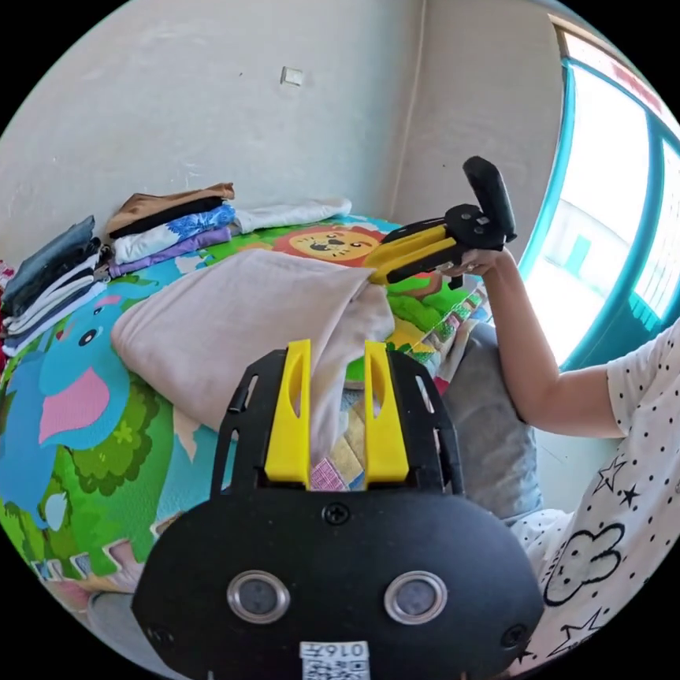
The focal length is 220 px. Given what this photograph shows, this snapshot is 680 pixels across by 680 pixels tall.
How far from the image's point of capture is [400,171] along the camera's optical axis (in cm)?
147.7

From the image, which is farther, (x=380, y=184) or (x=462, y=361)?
(x=380, y=184)

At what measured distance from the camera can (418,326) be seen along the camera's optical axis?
314 millimetres

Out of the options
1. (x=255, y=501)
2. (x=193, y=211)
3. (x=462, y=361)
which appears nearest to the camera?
(x=255, y=501)

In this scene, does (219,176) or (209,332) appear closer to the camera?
(209,332)

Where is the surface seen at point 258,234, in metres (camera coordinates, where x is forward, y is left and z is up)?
(0.614, 0.255, 0.327)

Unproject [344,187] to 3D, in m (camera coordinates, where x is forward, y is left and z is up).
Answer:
(1.208, -0.029, 0.962)

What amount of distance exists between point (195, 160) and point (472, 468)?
1.21 metres

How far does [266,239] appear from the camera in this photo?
58.0 cm

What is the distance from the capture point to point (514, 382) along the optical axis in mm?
269

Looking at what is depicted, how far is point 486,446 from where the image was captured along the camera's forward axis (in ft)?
0.88

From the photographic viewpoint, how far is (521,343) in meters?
0.26

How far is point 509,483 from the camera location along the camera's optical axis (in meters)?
0.23

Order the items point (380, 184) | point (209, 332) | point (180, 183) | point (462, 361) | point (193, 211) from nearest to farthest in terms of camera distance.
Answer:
point (209, 332), point (462, 361), point (193, 211), point (180, 183), point (380, 184)

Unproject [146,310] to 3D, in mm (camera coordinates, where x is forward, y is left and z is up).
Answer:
(241, 274, 40)

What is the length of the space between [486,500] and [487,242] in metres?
0.36

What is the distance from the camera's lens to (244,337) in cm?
23.1

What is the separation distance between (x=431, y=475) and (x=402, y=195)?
2044 mm

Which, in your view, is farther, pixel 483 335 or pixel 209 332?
pixel 483 335

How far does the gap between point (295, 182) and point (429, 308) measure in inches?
40.74

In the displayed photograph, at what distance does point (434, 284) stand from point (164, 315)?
1.532 ft

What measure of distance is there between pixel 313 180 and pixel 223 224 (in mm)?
773

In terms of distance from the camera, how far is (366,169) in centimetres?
124.9
